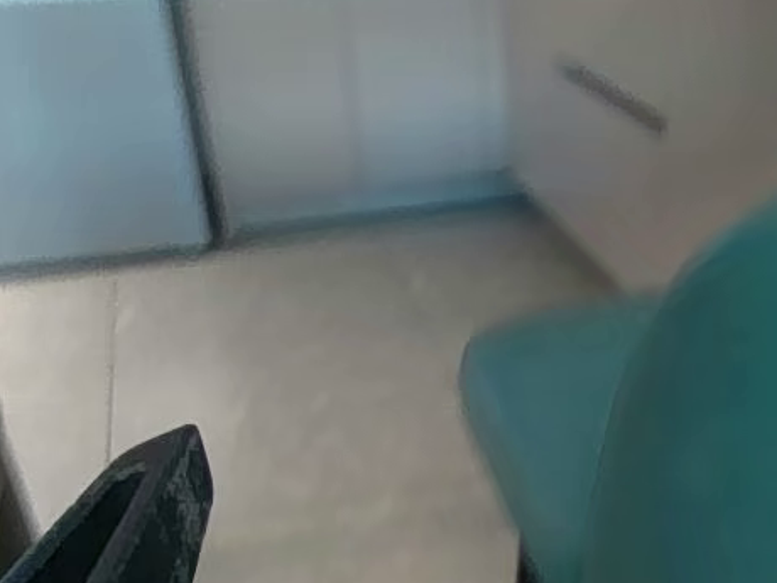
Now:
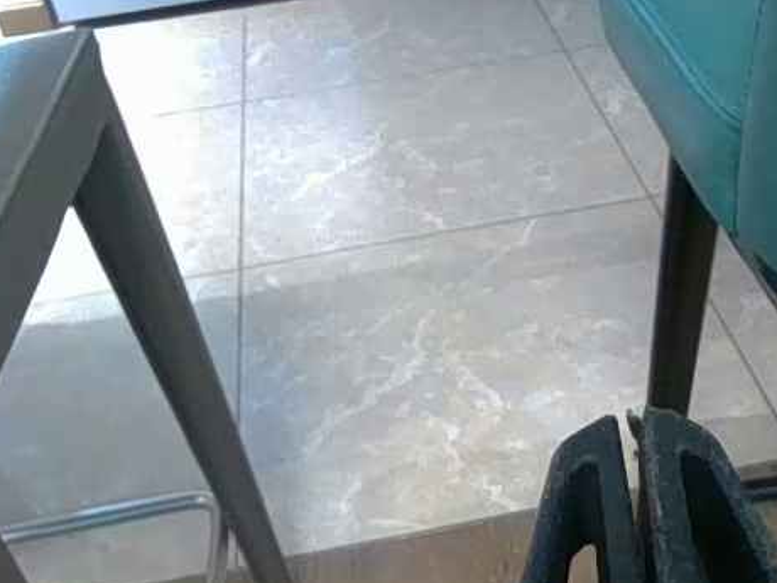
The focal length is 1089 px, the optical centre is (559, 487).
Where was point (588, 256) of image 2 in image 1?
[447, 531]
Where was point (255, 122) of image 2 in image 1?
[123, 386]
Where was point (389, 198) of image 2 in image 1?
[253, 468]
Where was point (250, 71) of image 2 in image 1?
[119, 333]
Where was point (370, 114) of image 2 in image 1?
[237, 381]
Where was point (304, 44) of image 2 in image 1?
[172, 307]
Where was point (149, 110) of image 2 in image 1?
[15, 372]
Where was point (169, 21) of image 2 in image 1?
[40, 279]
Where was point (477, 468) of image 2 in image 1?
out of view
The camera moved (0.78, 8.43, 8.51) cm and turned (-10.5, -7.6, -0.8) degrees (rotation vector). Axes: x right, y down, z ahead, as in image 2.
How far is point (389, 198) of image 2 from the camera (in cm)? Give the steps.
Match in image 1: (253, 468)
Lens distortion: small
Without the rotation = (253, 468) rotated by (10.5, 7.6, 0.8) degrees = (402, 265)
Disparity in y = 265 − 198 = 67 px
Pixels from centre = 265 − 487 = -222 px
Depth = (focal length × move down − pixels from centre × move ahead) / disparity = (1089 × 8.43 − (-222) × 8.51) / 67 = (9180.27 − (-1889.22)) / 67 = 11069.49 / 67 = 165.2 cm
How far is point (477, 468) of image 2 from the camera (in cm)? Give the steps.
Match in image 1: out of view, so can't triangulate
Depth by eye ≈ 119.7 cm
